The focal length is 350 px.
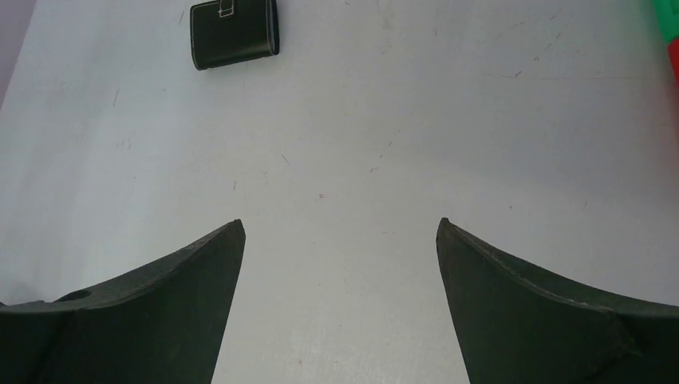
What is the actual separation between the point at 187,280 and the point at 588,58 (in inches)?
13.71

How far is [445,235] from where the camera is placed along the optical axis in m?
0.14

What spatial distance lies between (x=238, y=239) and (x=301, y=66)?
0.28 metres

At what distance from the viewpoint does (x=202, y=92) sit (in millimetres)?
420

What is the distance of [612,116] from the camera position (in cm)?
27.8

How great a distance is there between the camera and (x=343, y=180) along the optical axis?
0.34 metres

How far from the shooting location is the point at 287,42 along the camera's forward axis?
1.281 feet

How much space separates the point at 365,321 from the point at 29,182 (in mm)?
527

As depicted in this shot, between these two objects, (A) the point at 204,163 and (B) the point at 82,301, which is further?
(A) the point at 204,163

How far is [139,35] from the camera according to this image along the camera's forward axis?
47.1 cm

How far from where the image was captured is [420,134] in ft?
1.07

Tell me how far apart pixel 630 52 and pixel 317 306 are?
349 millimetres

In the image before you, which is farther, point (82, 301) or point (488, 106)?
point (488, 106)

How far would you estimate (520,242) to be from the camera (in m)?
0.29

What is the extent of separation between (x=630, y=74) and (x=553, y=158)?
8.9 cm

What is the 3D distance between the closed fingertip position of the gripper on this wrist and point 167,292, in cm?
7.7

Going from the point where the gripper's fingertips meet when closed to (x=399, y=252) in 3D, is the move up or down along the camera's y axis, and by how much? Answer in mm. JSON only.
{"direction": "down", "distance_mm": 38}

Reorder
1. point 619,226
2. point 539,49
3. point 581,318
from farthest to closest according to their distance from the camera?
1. point 539,49
2. point 619,226
3. point 581,318

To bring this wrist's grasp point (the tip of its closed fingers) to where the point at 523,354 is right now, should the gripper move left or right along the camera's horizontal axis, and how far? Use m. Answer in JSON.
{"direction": "right", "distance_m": 0.043}

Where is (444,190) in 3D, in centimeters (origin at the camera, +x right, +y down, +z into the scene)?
(9.2, -0.2, 31.2)

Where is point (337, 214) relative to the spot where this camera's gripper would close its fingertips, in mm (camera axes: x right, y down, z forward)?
(-3, 5, 191)

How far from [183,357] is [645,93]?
361 millimetres

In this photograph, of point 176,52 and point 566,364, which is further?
point 176,52

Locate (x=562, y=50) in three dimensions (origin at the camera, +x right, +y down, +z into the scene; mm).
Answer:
(192, -123, 298)

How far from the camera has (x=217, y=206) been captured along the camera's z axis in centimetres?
38.7

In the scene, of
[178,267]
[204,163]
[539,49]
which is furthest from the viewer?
[204,163]

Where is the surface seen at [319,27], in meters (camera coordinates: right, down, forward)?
(-0.025, -0.182, 0.380)
